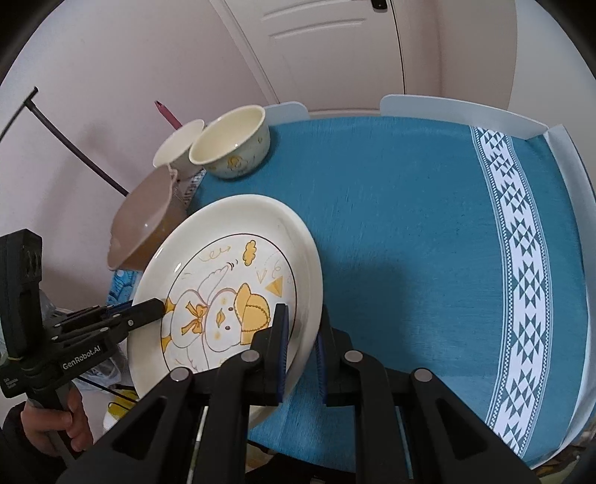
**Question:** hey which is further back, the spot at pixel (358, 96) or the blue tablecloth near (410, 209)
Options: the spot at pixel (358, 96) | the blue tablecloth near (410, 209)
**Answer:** the spot at pixel (358, 96)

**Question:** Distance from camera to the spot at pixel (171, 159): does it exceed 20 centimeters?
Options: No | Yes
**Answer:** Yes

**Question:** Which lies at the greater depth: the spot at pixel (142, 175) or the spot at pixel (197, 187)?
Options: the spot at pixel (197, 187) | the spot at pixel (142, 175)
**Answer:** the spot at pixel (142, 175)

